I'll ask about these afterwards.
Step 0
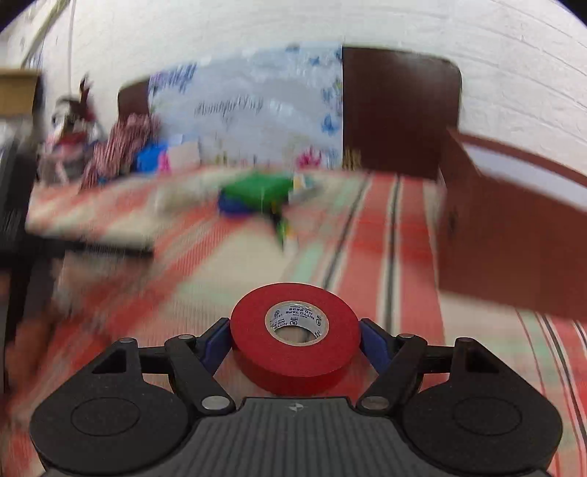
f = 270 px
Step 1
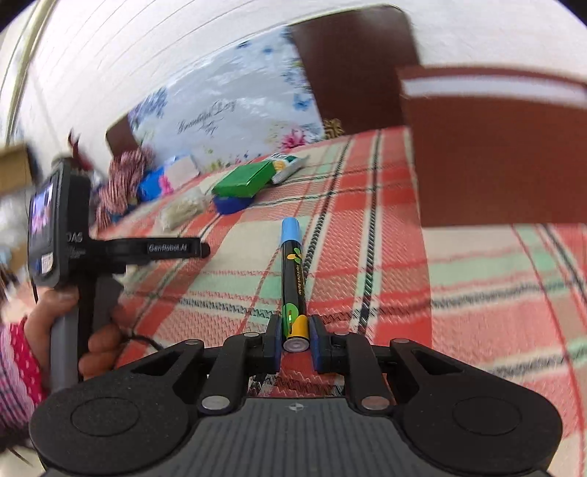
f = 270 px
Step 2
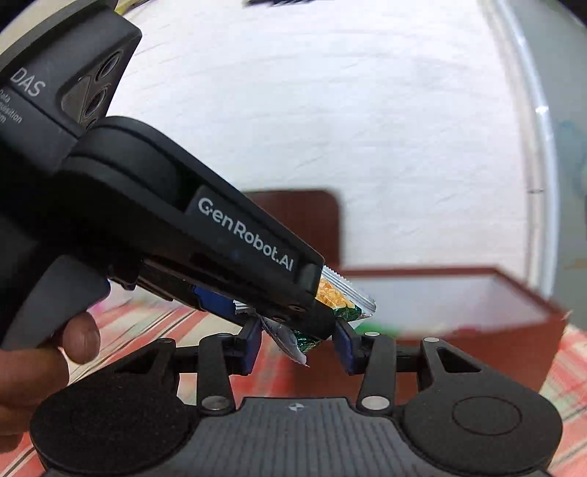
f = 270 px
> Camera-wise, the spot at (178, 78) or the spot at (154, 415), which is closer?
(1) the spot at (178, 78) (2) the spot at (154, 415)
(2)
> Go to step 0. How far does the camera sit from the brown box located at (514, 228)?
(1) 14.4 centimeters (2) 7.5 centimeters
(1)
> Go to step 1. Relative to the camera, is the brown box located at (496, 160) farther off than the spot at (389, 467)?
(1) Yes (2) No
(1)
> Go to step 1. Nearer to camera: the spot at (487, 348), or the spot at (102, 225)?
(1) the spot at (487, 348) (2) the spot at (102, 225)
(1)
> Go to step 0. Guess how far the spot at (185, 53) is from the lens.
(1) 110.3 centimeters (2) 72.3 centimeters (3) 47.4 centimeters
(3)
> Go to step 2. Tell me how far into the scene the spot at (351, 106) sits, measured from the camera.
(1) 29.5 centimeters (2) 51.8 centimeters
(2)
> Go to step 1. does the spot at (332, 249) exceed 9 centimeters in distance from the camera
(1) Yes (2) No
(1)
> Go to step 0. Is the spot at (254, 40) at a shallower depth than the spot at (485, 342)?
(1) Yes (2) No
(2)
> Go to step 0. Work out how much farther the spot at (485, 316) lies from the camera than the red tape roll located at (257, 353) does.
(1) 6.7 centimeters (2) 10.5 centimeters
(1)
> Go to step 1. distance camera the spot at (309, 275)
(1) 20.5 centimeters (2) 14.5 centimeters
(1)
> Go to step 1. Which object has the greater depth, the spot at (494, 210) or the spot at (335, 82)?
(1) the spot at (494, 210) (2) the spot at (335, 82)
(2)
